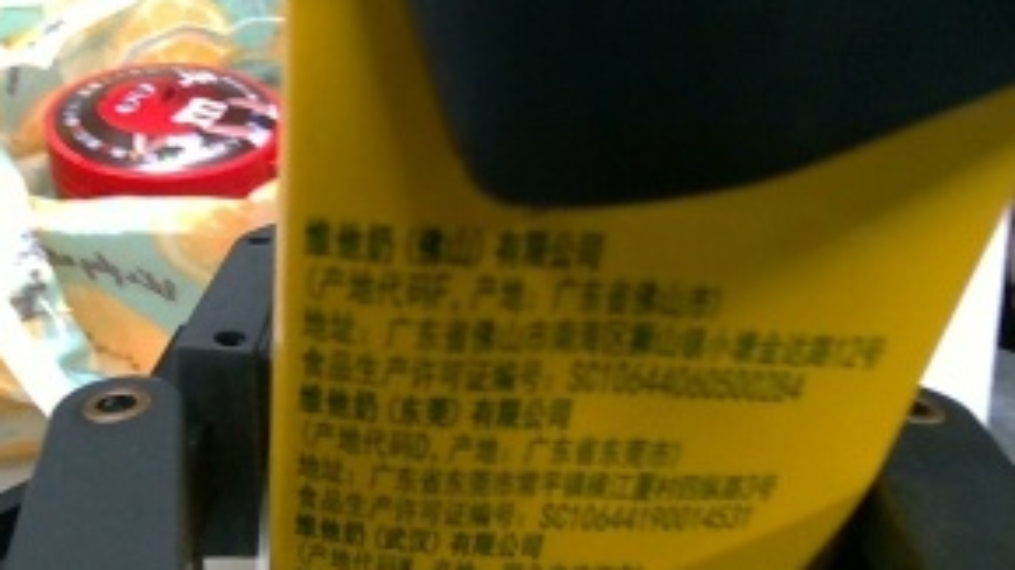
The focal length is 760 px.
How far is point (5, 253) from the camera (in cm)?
15.1
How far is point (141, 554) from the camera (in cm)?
5.7
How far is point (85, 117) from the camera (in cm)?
19.9
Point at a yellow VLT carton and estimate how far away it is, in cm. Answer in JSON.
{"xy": [593, 386], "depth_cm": 5.6}
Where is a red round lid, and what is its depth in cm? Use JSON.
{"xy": [162, 131], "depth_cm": 19.7}
